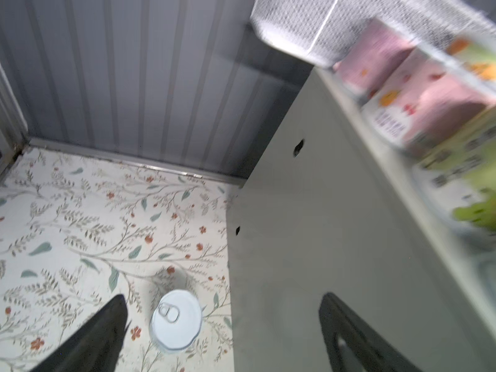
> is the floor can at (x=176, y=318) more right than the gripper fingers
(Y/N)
N
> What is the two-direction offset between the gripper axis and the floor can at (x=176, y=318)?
Shift 2.7 in left and 8.5 in down.
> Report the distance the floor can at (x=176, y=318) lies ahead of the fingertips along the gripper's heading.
About 5.3 in, forward only.
